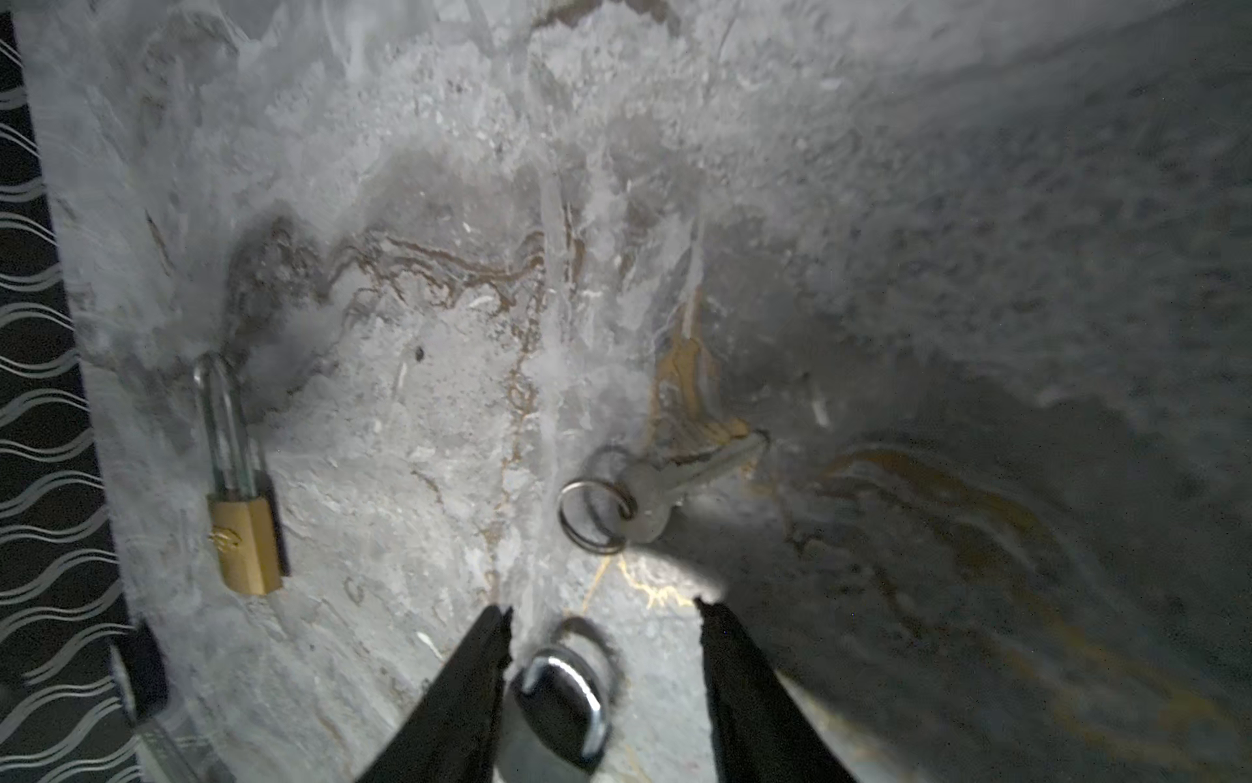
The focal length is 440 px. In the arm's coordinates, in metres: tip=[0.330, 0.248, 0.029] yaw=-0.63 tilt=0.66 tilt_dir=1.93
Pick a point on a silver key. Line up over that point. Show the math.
Silver key: at (658, 487)
Going straight down, the gripper lands at: (639, 585)
Error right in the image ≈ 0.005 m
Error up in the image ≈ 0.025 m
Image right, in the arm's axes = (cos(yaw), sin(yaw)) = (cos(-0.63), sin(-0.63)) = (0.808, -0.589)
Image up, in the arm's axes = (-sin(yaw), cos(yaw)) = (0.589, 0.808)
Move = error right · image right + error up · image up = 0.005 · (0.808, -0.589) + 0.025 · (0.589, 0.808) = (0.019, 0.017) m
New position = tip + move = (0.330, 0.248) + (0.019, 0.017) = (0.349, 0.265) m
Length of the move = √(0.019² + 0.017²) = 0.025 m
Already lined up (within 0.02 m)? 0.025 ≥ 0.02, so no
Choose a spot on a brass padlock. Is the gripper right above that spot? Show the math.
Brass padlock: at (241, 515)
Going straight down, the gripper lands at: (639, 585)
Error right in the image ≈ -0.210 m
Error up in the image ≈ -0.024 m (measured in the arm's xy plane; from this camera angle, the point appears above the landing spot)
Image right, in the arm's axes = (cos(yaw), sin(yaw)) = (cos(-0.63), sin(-0.63)) = (0.808, -0.589)
Image up, in the arm's axes = (-sin(yaw), cos(yaw)) = (0.589, 0.808)
Move = error right · image right + error up · image up = -0.210 · (0.808, -0.589) + (-0.024) · (0.589, 0.808) = (-0.184, 0.104) m
New position = tip + move = (0.330, 0.248) + (-0.184, 0.104) = (0.146, 0.352) m
Length of the move = √((-0.184)² + 0.104²) = 0.211 m
Lined up (within 0.02 m)? 0.211 ≥ 0.02, so no
